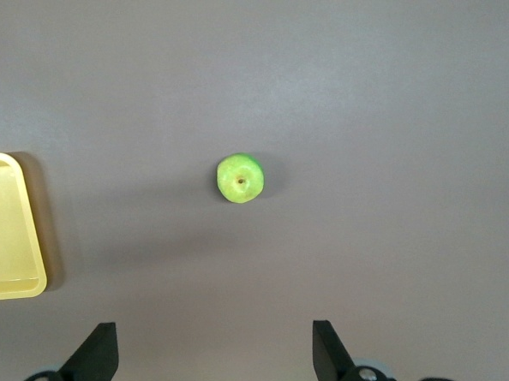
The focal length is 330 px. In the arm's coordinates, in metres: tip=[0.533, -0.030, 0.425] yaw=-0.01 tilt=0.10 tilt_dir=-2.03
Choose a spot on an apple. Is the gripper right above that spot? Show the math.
Apple: pixel (239, 170)
Spot straight below the gripper: (237, 197)
Offset right in the picture ≈ 0.004 m
Offset up in the picture ≈ 0.042 m
Picture right, in the arm's axes = (cos(yaw), sin(yaw)) = (cos(-0.01), sin(-0.01)) = (1.000, -0.010)
Picture up, in the arm's axes = (-sin(yaw), cos(yaw)) = (0.010, 1.000)
Move = offset right · picture right + offset up · picture up = 0.004 · (1.000, -0.010) + 0.042 · (0.010, 1.000) = (0.004, 0.042) m
New position = tip + move = (0.533, -0.030) + (0.004, 0.042) = (0.537, 0.012) m
Distance to move = √(0.004² + 0.042²) = 0.042 m
Lined up (within 0.02 m)? 0.042 ≥ 0.02, so no
